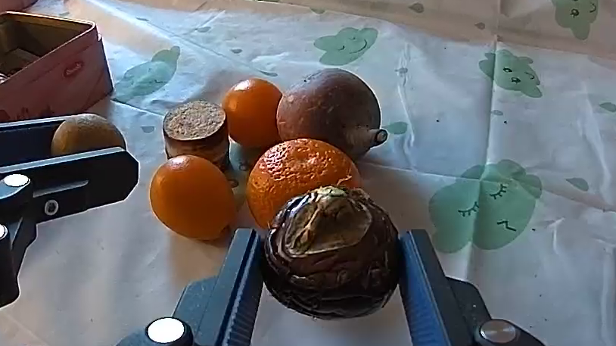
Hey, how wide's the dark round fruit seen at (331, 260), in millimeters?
34 mm wide.

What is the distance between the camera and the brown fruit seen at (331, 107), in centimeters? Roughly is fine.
Roughly 21 cm from the viewpoint.

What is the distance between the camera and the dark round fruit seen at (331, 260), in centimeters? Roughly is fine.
I'd estimate 11 cm.

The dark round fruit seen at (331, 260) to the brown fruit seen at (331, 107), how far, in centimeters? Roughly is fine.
I'd say 11 cm.

